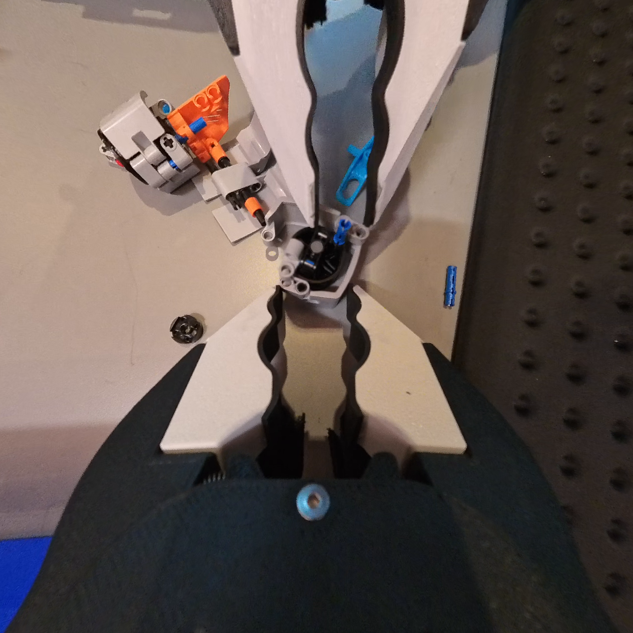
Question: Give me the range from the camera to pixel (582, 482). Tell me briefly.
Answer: I'd estimate 125 millimeters.

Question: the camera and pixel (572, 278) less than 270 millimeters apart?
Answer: Yep.

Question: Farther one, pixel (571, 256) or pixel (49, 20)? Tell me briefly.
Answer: The more distant is pixel (49, 20).

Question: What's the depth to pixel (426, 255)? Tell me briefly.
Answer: It's about 162 millimeters away.

